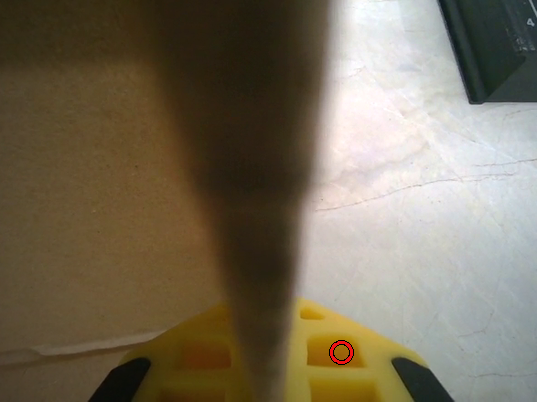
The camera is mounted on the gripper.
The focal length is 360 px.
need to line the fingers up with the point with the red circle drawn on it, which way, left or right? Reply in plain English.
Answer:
For the point with the red circle drawn on it, it's right.
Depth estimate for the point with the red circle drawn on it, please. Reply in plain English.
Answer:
Maybe 2.8 in.
